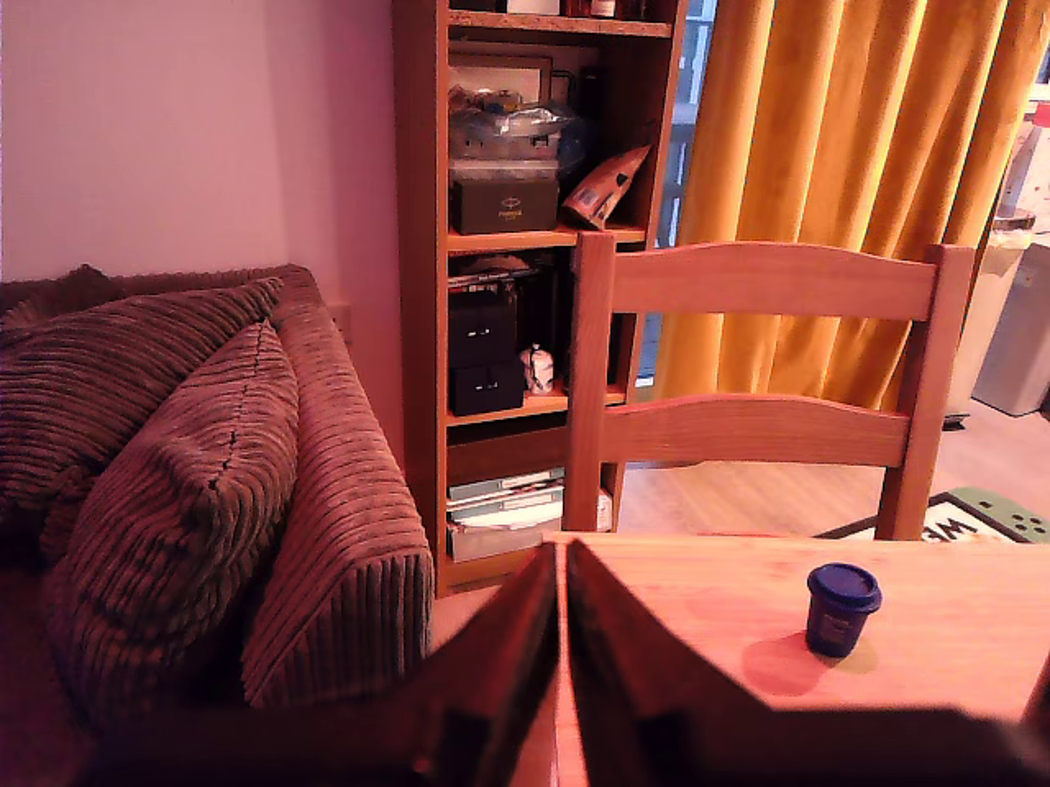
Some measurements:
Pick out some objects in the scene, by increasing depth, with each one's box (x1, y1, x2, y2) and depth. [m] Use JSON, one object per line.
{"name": "blue cup with lid", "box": [806, 562, 883, 657], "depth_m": 0.382}
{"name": "wooden chair", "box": [564, 233, 973, 539], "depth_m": 0.607}
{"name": "brown corduroy sofa", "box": [0, 266, 433, 784], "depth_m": 0.658}
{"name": "brown corduroy cushion", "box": [241, 307, 433, 707], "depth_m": 0.664}
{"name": "brown corduroy cushion", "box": [44, 323, 297, 728], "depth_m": 0.670}
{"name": "brown corduroy cushion", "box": [0, 279, 281, 562], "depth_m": 0.920}
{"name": "brown corduroy cushion", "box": [0, 264, 126, 331], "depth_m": 1.117}
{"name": "black box", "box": [451, 179, 558, 234], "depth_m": 1.184}
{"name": "wooden bookshelf", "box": [392, 0, 689, 595], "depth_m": 1.214}
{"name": "black box", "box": [448, 292, 517, 369], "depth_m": 1.274}
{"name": "black box", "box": [450, 357, 525, 416], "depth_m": 1.308}
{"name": "white figurine", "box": [520, 344, 555, 394], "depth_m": 1.372}
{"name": "yellow curtain", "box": [655, 0, 1050, 407], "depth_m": 1.504}
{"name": "doormat", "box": [815, 487, 1050, 543], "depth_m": 1.817}
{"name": "trash bin", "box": [947, 208, 1035, 421], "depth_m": 2.099}

